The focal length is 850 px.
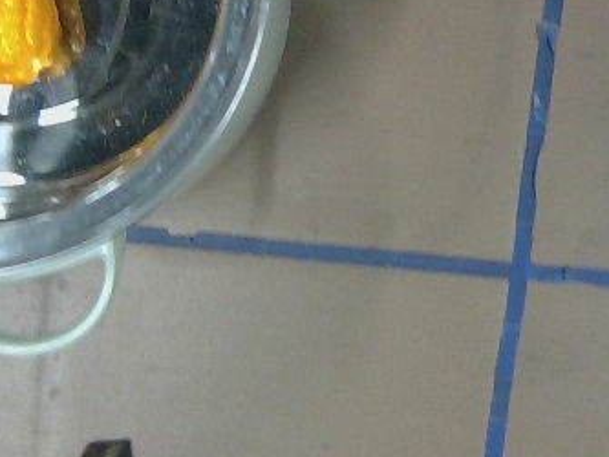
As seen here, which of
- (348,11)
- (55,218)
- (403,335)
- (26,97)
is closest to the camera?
(55,218)

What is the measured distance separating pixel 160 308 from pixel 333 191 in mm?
111

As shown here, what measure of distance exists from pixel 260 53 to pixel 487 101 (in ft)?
0.546

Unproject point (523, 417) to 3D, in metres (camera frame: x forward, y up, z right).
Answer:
(0.469, -0.103, 0.120)

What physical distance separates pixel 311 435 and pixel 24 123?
223mm

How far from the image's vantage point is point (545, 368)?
463mm

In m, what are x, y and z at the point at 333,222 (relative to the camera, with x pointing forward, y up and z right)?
(0.448, 0.004, 0.015)

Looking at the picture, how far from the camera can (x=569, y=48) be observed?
429 mm

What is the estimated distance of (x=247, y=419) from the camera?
1.540ft

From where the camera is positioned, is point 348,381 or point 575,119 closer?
point 575,119

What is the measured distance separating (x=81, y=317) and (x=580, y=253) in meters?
0.268

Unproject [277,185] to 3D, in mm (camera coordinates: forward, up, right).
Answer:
(444, 23, -14)

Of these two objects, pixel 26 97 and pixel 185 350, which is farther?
pixel 185 350

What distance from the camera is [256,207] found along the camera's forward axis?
0.446 m

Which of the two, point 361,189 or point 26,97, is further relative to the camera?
point 361,189

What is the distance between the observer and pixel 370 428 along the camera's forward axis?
18.52 inches

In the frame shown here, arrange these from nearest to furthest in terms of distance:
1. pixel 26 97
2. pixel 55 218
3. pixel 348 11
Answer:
pixel 55 218 < pixel 26 97 < pixel 348 11

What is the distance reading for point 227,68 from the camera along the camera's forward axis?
0.301 m

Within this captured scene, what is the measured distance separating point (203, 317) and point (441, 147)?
0.508 feet

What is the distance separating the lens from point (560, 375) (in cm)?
46.4

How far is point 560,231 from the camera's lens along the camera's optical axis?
17.66 inches

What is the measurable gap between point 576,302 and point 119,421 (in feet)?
0.833

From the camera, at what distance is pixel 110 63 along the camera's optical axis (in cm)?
39.1
